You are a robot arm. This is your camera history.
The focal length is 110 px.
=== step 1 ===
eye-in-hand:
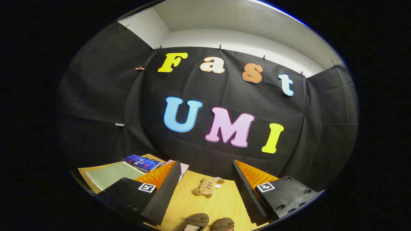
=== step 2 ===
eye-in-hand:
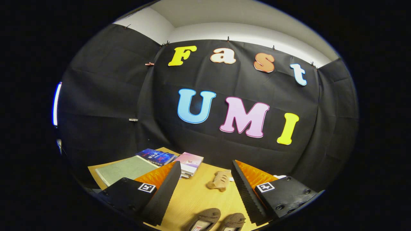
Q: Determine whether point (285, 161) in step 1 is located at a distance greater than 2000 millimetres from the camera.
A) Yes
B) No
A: B)
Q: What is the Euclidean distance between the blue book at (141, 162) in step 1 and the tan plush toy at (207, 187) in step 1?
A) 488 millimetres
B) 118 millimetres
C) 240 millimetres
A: A)
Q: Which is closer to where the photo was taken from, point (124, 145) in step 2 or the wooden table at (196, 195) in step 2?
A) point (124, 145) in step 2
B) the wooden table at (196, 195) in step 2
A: B)
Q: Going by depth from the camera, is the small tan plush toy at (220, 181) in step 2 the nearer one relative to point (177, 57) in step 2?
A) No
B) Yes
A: B)
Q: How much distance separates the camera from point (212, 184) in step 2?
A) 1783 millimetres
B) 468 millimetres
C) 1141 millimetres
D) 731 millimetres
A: B)
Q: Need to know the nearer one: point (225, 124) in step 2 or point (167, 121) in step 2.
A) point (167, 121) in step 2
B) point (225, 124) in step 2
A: B)
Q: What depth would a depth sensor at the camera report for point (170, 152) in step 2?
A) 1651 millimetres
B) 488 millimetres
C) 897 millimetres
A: C)
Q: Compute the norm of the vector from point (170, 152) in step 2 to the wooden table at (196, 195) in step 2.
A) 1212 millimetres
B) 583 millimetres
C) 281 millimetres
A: B)
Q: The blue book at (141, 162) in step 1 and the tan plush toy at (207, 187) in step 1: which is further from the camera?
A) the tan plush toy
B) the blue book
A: B)
